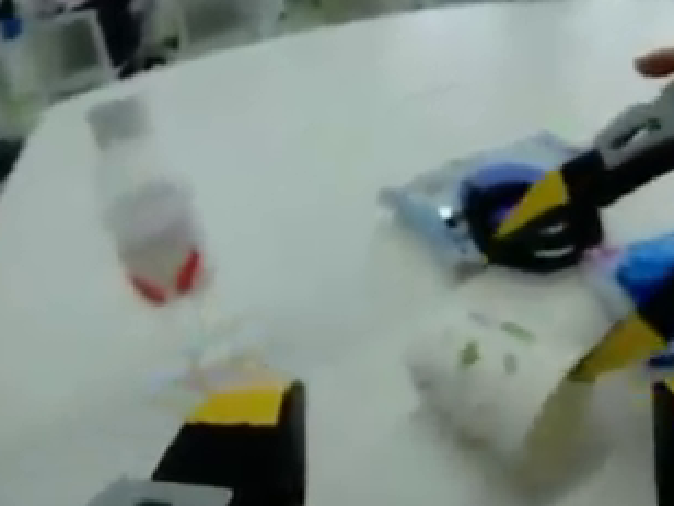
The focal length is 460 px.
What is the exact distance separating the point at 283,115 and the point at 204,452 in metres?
0.60

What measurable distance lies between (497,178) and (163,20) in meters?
2.15

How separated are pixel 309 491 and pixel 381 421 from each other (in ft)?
0.19

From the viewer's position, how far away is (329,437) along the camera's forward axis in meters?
0.25

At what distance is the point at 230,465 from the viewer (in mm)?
81

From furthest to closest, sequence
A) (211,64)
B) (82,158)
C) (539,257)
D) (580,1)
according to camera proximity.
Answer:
(580,1)
(211,64)
(82,158)
(539,257)

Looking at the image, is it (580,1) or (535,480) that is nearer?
(535,480)

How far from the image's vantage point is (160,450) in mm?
252

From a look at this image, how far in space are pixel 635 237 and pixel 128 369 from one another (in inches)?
16.03

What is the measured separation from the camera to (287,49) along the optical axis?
962mm

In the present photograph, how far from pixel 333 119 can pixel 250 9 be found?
186.2cm

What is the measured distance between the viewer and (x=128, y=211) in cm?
22.7

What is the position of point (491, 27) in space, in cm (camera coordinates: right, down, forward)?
(34.8, -53.8, 96.7)

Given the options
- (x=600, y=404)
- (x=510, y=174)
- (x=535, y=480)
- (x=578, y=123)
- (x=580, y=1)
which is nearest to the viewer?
(x=535, y=480)

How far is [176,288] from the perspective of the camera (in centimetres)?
25.3

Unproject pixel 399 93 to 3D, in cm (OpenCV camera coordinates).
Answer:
(8.5, -23.2, 64.5)

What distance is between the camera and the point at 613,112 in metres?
0.52

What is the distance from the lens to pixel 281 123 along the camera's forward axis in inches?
23.92

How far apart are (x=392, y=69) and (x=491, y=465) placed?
0.68m

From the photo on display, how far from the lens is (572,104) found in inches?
21.71

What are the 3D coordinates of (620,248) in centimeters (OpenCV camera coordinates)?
(21.6, 0.1, 30.9)

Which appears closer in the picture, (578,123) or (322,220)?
(322,220)

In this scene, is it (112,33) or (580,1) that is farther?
(112,33)
